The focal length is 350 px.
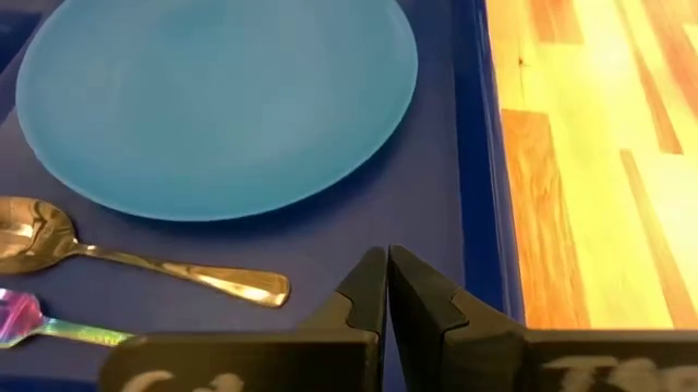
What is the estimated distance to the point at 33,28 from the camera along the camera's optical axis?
0.258 metres

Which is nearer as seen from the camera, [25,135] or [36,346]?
[36,346]

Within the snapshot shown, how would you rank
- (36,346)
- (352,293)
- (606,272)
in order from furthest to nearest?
(606,272) → (36,346) → (352,293)

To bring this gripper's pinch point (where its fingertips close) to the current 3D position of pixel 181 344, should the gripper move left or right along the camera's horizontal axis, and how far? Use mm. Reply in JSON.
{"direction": "left", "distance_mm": 27}

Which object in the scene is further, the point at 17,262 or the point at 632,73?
the point at 632,73

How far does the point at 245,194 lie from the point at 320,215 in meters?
0.044

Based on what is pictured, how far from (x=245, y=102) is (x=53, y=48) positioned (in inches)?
5.50

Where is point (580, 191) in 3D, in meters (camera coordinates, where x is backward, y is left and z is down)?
(-0.219, -0.143, -0.005)

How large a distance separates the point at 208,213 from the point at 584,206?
0.721ft

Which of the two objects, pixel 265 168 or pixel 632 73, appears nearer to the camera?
pixel 265 168

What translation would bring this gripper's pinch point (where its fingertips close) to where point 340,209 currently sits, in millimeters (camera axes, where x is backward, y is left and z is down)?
(-97, 17, -13)

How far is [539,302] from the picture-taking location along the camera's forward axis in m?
0.188

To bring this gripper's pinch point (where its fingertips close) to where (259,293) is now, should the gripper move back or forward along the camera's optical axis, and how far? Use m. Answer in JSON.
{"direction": "forward", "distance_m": 0.072}

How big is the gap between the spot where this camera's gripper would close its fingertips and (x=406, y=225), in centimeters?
9.7

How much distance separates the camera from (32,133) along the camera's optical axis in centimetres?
20.8

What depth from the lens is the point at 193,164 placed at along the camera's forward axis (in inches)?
8.52

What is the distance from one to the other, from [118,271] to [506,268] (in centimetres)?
20.1

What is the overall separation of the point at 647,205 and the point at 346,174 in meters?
0.188

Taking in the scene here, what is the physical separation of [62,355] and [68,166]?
103mm

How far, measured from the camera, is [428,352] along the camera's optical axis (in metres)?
0.067

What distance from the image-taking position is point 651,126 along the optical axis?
244 millimetres

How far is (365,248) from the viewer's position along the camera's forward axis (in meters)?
0.197

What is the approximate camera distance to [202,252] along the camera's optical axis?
0.192 meters

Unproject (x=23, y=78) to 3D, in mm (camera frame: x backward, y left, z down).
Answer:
(-227, 213, -79)

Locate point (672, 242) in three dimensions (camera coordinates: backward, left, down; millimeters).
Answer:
(-206, -189, 25)

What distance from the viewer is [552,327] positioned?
7.18 inches

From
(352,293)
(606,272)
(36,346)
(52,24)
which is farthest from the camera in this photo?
(52,24)
